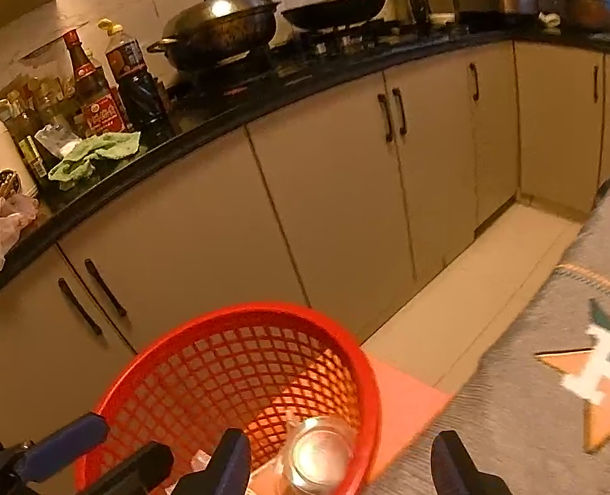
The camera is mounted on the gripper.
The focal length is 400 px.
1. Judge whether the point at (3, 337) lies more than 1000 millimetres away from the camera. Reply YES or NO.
NO.
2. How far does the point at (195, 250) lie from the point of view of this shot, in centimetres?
72.9 centimetres or so.
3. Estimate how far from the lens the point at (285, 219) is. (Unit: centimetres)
That's 84.8 centimetres.
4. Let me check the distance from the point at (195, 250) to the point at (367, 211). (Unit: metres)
About 0.460 metres, straight-line.
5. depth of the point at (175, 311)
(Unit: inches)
Roughly 28.9 inches.
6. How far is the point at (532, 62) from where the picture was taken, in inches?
46.9 inches.
